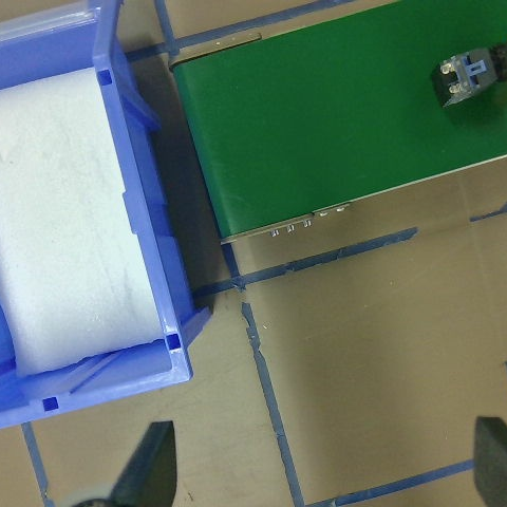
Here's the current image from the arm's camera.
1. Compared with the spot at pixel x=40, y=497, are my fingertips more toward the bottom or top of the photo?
top
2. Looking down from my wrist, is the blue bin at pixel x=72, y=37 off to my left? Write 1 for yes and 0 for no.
1
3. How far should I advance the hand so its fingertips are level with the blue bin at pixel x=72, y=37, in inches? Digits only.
10.7
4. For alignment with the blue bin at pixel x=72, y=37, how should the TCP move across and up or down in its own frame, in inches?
left: 7.4 / up: 8.4
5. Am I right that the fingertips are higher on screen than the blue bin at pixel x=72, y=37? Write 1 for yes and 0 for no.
0
